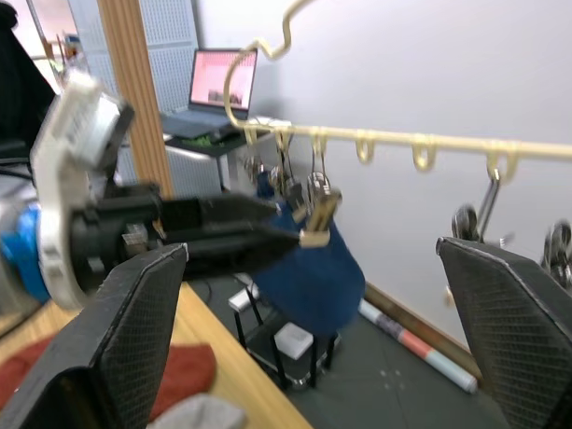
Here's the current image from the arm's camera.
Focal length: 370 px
> please estimate depth for pixel (118, 130)
164 millimeters
> please estimate depth for pixel (158, 146)
528 millimeters
> please estimate depth for pixel (67, 239)
162 millimeters
